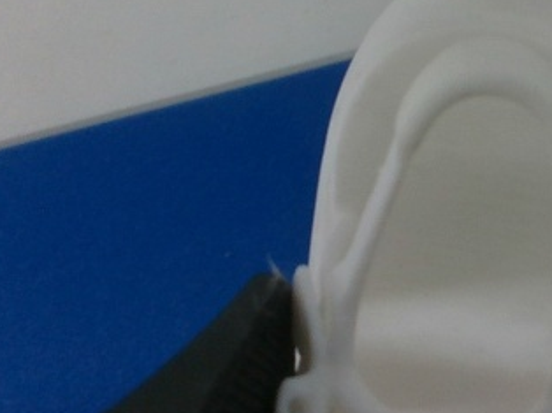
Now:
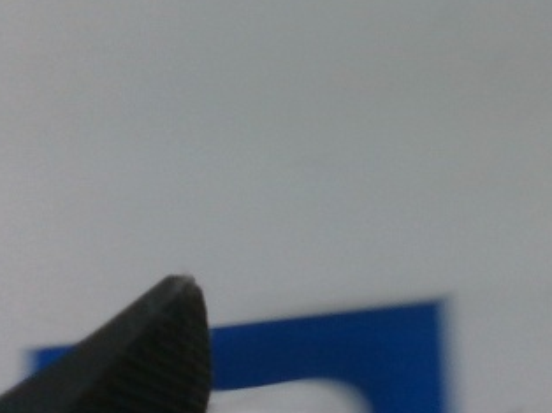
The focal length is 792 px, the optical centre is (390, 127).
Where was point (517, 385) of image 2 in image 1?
out of view
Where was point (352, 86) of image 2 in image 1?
out of view
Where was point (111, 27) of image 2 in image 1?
out of view
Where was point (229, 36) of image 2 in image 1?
out of view
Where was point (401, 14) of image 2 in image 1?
out of view
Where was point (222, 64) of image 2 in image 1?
out of view
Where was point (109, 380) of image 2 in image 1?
on the gripper
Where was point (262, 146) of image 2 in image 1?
out of view
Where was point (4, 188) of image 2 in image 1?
out of view
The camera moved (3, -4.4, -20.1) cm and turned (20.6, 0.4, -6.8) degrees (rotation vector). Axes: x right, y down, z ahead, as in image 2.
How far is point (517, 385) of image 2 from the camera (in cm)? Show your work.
Same point in image 1: out of view, so can't triangulate
Estimated depth ≈ 36.2 cm
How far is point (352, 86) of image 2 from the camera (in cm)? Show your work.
Same point in image 1: out of view, so can't triangulate
Estimated depth ≈ 41.4 cm
